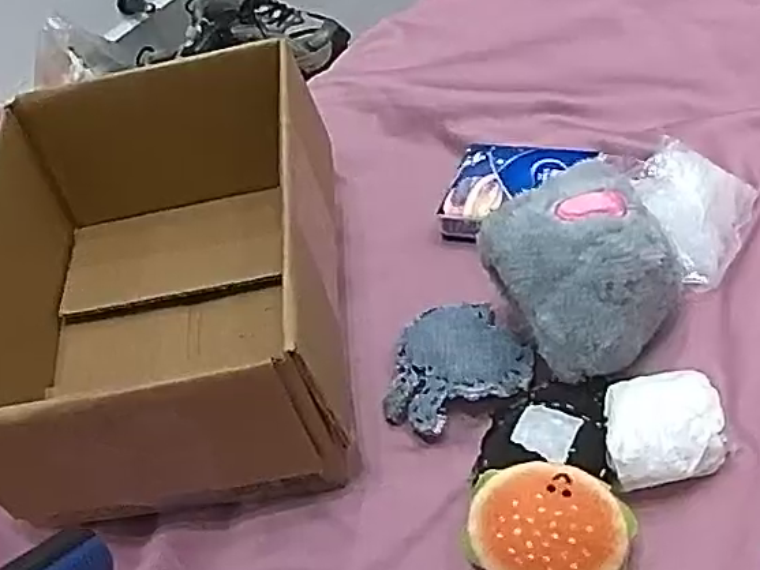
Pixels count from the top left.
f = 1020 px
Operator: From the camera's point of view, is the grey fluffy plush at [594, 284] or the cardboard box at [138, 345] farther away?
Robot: The cardboard box
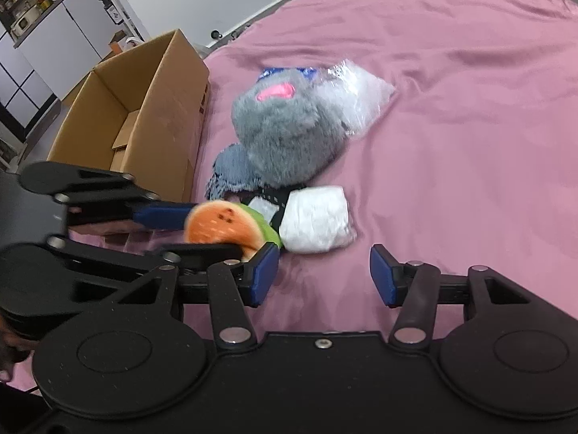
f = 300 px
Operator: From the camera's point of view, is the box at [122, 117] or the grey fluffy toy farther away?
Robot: The box
